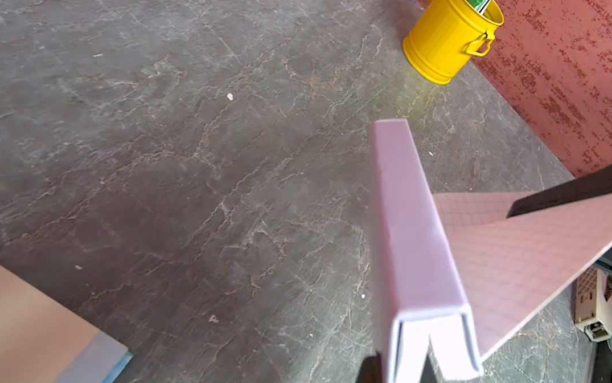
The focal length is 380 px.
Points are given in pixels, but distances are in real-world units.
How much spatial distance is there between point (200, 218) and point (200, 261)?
3.0cm

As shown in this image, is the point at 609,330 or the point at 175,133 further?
the point at 609,330

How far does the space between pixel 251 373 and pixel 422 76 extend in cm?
41.8

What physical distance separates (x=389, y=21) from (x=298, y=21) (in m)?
0.173

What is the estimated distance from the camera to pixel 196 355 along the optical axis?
10.18 inches

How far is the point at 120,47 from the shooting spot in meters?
0.347

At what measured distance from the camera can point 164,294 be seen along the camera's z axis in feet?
0.883

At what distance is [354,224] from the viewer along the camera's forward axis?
1.142 ft

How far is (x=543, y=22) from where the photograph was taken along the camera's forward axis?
0.565 meters

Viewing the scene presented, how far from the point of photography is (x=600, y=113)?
1.828ft

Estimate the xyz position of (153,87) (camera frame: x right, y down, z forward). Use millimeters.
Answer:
(-118, -80, 340)

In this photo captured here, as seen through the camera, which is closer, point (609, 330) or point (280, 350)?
point (280, 350)

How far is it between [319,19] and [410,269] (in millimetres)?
464

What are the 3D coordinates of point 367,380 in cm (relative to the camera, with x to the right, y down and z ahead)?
(1.4, 3.8, 8.6)

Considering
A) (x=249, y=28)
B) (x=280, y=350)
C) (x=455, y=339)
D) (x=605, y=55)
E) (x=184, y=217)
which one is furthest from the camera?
(x=605, y=55)

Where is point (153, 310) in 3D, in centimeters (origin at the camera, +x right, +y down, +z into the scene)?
(-8.6, 6.5, 26.3)

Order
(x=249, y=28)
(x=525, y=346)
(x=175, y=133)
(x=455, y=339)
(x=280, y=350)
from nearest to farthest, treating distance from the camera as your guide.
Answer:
(x=455, y=339), (x=280, y=350), (x=175, y=133), (x=525, y=346), (x=249, y=28)

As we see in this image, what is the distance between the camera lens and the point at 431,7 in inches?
19.01

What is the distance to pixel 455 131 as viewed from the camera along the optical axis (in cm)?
48.9

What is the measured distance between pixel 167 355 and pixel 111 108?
17.1 cm

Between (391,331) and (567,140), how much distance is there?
722 mm

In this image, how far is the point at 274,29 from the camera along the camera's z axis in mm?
439

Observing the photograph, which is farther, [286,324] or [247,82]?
[247,82]
